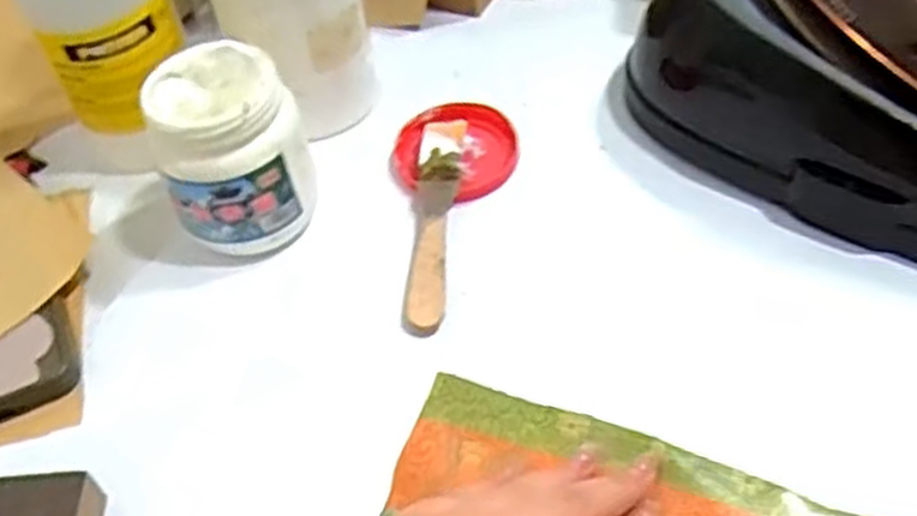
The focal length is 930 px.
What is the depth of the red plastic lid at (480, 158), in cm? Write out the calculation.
Edges: (391, 153), (519, 153)
True size: about 7.5 cm
Size in the image = 519 - 391 = 128 px
Distance from the camera = focal length * true size / size in the image = 930 * 7.5 / 128 = 54.5 cm
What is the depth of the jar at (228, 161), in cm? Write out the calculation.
Edges: (199, 43), (259, 255)
True size: about 11.6 cm
Size in the image = sqrt((259 - 199)^2 + (255 - 43)^2) = 220 px
Distance from the camera = focal length * true size / size in the image = 930 * 11.6 / 220 = 49.0 cm
